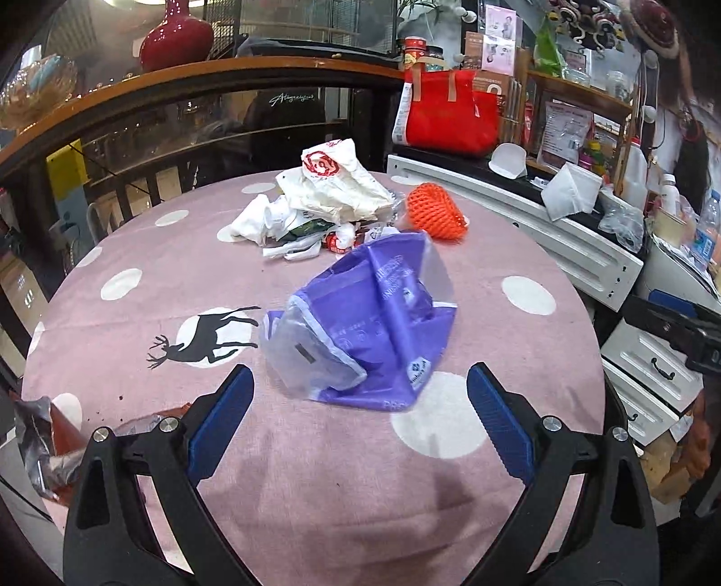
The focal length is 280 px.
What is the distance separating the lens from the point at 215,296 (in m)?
0.24

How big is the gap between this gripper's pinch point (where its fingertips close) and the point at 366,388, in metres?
0.04

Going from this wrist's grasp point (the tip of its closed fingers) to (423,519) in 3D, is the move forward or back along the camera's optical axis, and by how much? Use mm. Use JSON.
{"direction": "back", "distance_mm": 23}

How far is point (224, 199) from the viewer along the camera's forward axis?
45.7 centimetres

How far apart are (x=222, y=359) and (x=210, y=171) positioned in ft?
3.55

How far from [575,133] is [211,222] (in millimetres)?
906

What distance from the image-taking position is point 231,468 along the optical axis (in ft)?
0.41

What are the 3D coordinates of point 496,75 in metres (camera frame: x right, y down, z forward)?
(0.433, -0.695, 0.607)

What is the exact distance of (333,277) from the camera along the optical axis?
16.0cm

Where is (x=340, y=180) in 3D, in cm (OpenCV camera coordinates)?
(-2.5, -12.8, 30.2)

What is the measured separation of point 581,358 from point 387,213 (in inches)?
10.80

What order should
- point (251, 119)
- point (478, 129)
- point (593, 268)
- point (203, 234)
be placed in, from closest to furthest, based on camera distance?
1. point (203, 234)
2. point (593, 268)
3. point (478, 129)
4. point (251, 119)

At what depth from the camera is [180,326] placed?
8.19 inches

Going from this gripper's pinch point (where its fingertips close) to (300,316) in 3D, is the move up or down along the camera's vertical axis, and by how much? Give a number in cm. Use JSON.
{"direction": "up", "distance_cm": 2.2}

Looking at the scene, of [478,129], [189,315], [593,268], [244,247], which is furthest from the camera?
[478,129]

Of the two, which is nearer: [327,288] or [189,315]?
[327,288]

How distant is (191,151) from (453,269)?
1089 mm

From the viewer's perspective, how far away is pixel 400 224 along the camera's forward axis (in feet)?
1.14

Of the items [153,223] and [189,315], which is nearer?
[189,315]

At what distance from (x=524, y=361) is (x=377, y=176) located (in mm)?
499

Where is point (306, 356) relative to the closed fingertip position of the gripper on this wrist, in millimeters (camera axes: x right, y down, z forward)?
(-30, 0, 16)

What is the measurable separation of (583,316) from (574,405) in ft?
0.44

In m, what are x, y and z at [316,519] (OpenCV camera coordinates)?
(-0.024, 0.119, 0.107)

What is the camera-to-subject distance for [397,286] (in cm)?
17.9

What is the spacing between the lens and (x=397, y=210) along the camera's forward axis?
336mm

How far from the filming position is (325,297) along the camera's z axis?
0.499 ft

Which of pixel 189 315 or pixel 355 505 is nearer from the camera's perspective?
pixel 355 505
